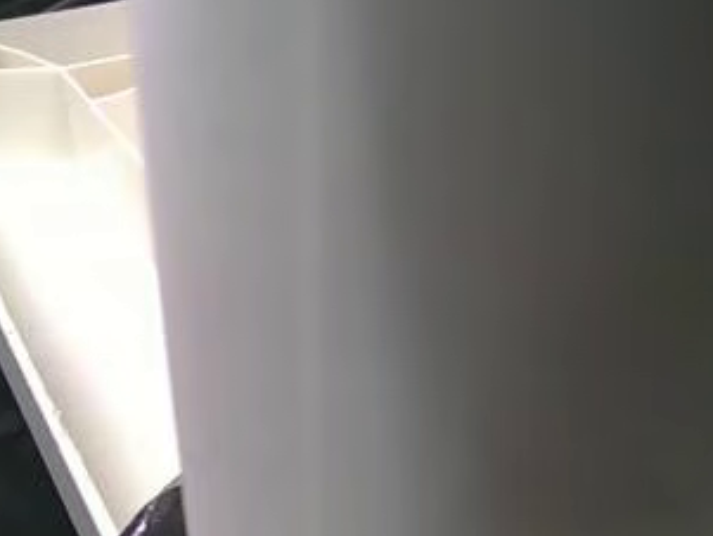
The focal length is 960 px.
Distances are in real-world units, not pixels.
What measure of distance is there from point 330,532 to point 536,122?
2.6 cm

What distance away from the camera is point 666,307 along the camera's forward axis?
46mm

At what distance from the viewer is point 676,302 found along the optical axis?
46mm

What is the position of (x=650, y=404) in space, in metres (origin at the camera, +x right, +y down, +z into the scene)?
(0.015, 0.007, 0.048)

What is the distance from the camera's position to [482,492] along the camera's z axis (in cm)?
5.1

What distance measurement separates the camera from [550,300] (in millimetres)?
46

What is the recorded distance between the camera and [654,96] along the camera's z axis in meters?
0.042

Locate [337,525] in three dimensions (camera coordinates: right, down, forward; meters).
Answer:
(-0.001, 0.015, 0.054)

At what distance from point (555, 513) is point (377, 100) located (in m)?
0.024

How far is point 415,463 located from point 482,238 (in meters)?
0.013

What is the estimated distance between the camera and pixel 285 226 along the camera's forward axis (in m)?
0.049

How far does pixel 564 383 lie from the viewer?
4.8cm

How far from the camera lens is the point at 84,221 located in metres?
0.303

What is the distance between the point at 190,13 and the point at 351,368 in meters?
0.019

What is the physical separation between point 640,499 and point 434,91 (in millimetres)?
25

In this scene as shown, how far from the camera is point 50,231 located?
0.977ft

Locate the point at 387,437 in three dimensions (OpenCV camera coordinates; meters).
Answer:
(0.002, 0.009, 0.051)
